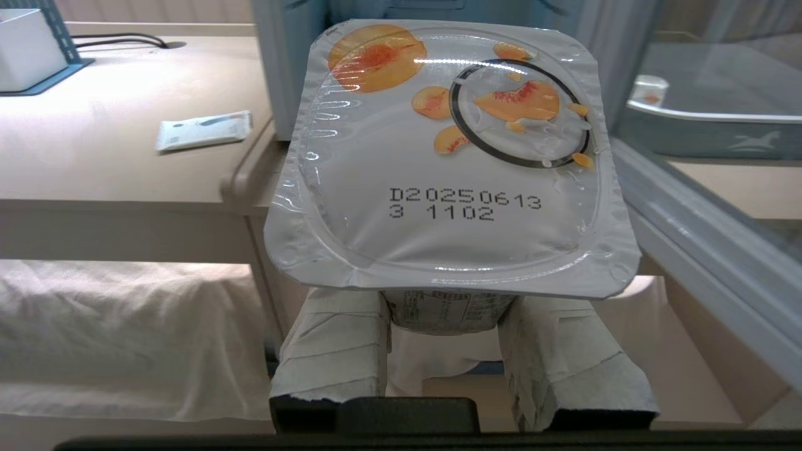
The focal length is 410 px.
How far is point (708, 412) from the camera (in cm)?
77.7
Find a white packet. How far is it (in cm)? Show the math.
Position in the image: (207, 130)
Endpoints: (157, 137), (251, 125)
Apparent size = sqrt((251 - 157)**2 + (137 - 125)**2) = 95 px
Real size ~ 12.4 cm
Distance = focal length * real size / apparent size = 410 * 12.4 / 95 = 53.5 cm
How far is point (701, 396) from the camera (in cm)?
80.1
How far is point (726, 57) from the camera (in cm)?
76.7
